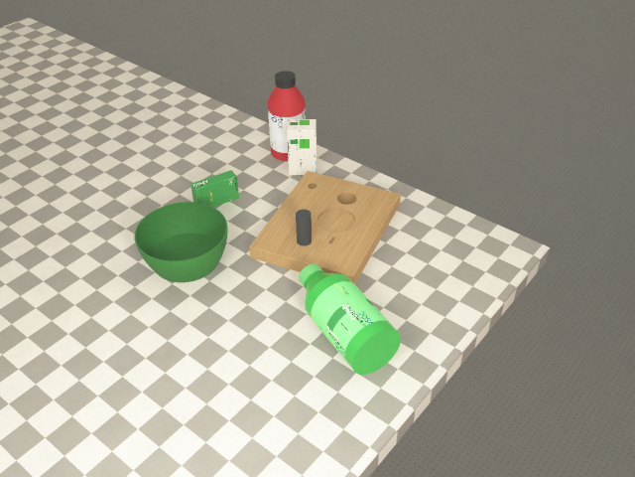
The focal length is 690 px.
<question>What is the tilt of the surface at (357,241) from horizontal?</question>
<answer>about 0°</answer>
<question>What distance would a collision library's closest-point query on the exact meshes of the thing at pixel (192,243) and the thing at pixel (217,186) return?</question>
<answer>about 3.9 centimetres</answer>
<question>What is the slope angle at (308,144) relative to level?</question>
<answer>about 90°</answer>
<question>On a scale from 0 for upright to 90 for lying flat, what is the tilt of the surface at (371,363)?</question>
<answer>about 0°</answer>
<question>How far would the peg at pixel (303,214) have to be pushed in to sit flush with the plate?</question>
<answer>about 4.5 centimetres</answer>
